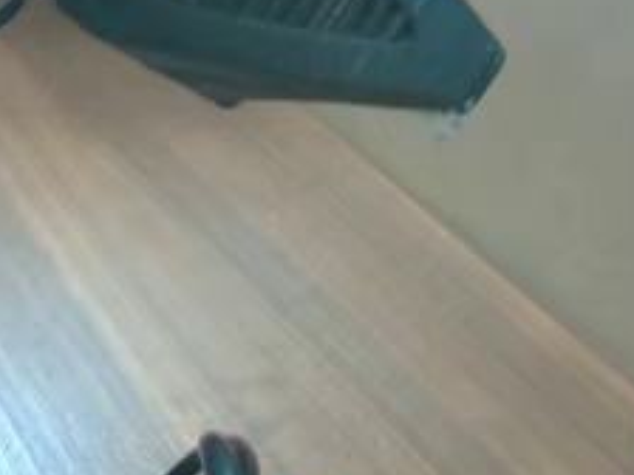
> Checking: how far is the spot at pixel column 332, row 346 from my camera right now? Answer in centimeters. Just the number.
67.3
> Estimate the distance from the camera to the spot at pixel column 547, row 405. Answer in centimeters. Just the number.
69.3
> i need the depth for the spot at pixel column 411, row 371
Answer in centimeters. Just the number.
67.7
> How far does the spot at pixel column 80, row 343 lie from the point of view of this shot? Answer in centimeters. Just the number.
59.0
